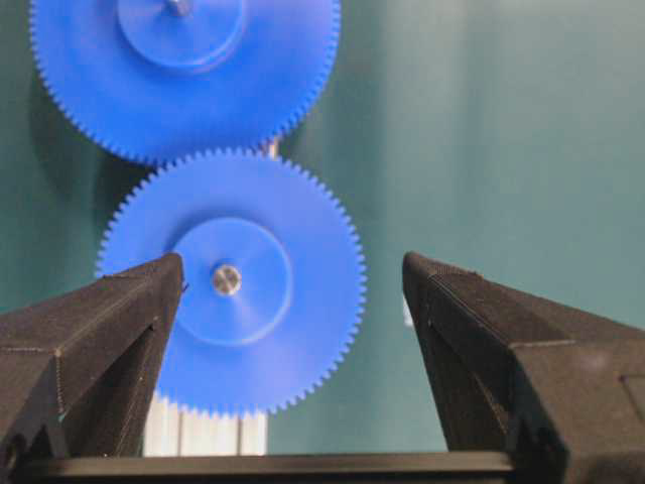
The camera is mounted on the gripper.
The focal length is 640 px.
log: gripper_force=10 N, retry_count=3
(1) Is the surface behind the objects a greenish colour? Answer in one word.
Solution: Yes
(2) How far away does the surface at <339, 71> sit from the point where this was shot? Roughly is fine.
Solution: Roughly 0.36 metres.
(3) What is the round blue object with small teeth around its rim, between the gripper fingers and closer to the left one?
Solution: A blue gear
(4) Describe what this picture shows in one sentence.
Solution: Two blue toothed gears sit next to each other on a dark green surface, with a dark gripper's two fingers reaching in from the bottom of the view.
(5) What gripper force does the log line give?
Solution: 10 N
(6) Is the small gear @ <237, 292> more than 0.1 metres from where the picture was taken? (Y/N)
Solution: Y.
(7) How far does the surface at <156, 215> lie from the point of view of this shot? Roughly is fine.
Solution: Roughly 0.29 metres.
